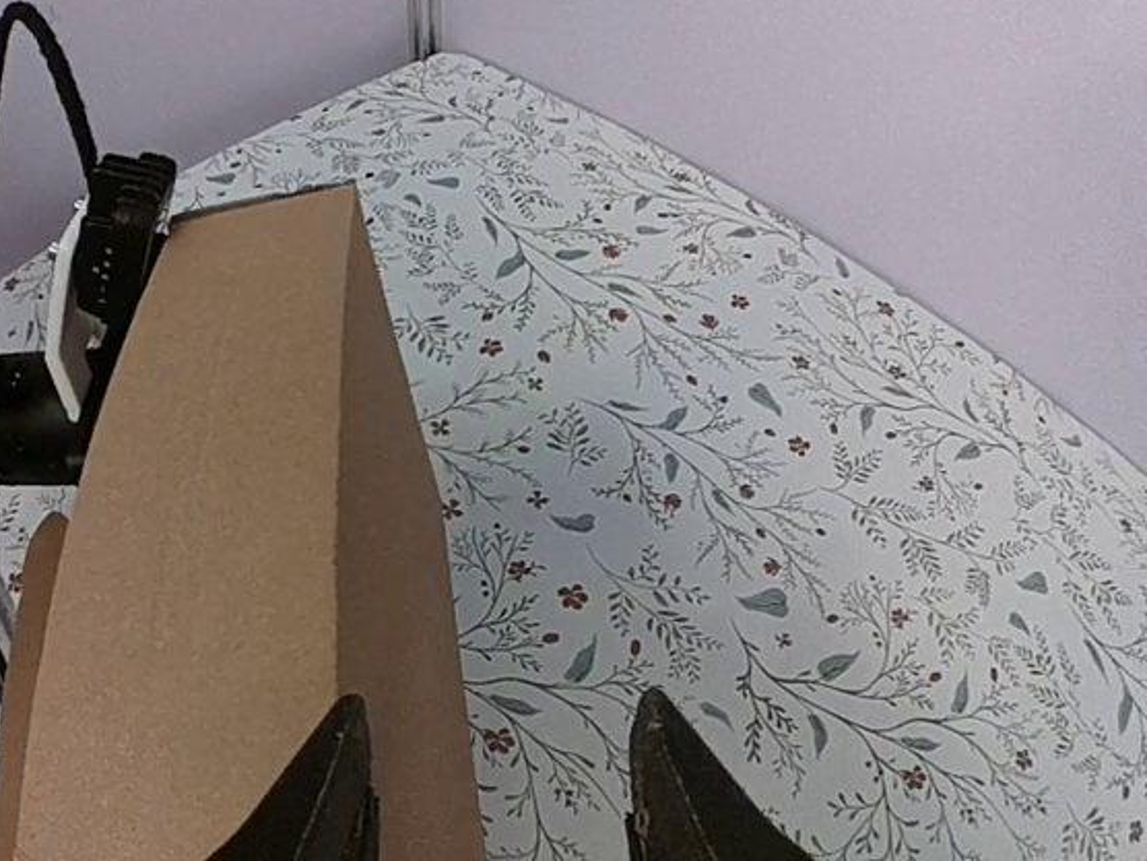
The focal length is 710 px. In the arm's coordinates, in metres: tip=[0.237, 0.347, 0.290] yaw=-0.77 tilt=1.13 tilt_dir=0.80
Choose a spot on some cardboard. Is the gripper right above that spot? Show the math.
Cardboard: pixel (250, 570)
Spot straight below the gripper: (495, 820)
Offset right in the picture ≈ -0.043 m
Offset up in the picture ≈ 0.026 m
Picture right, in the arm's axes = (cos(yaw), sin(yaw)) = (cos(-0.77), sin(-0.77)) = (0.718, -0.696)
Picture up, in the arm's axes = (-sin(yaw), cos(yaw)) = (0.696, 0.718)
Move = offset right × picture right + offset up × picture up = -0.043 × (0.718, -0.696) + 0.026 × (0.696, 0.718) = (-0.013, 0.049) m
New position = tip + move = (0.237, 0.347) + (-0.013, 0.049) = (0.224, 0.396) m
Distance to move = √((-0.013)² + 0.049²) = 0.051 m
Lined up (within 0.02 m)? 0.051 ≥ 0.02, so no
